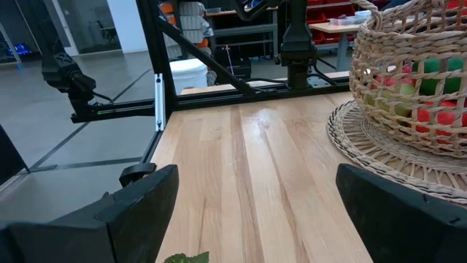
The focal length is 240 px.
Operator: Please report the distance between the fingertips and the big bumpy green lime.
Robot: 31.4 cm.
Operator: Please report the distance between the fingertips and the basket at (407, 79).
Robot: 31.3 cm.
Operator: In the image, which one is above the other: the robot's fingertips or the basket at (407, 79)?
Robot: The basket at (407, 79).
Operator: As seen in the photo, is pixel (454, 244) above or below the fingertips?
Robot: Below.
